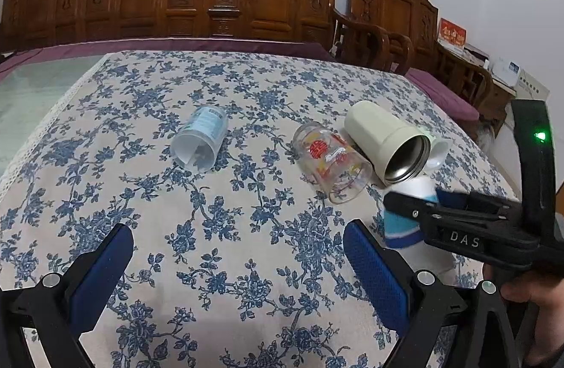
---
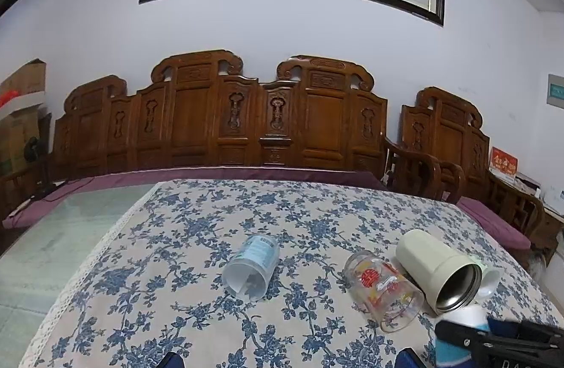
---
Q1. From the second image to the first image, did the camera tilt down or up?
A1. down

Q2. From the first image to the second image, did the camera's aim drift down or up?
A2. up

